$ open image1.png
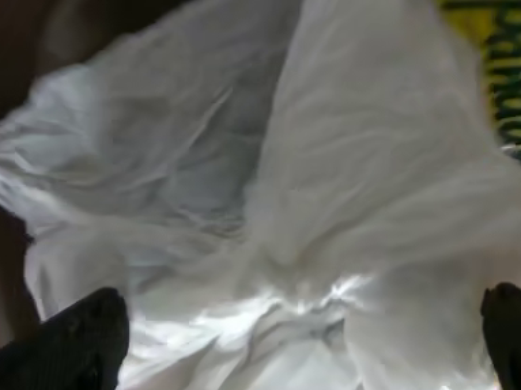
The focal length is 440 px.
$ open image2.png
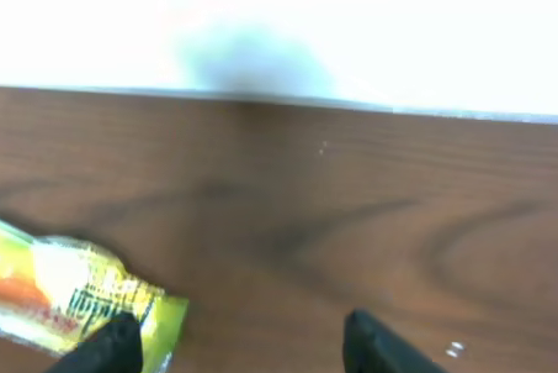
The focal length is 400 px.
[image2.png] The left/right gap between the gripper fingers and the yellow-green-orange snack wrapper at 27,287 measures 4.1 inches left.
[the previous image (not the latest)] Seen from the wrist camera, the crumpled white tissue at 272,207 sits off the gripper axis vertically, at 0.8 inches up.
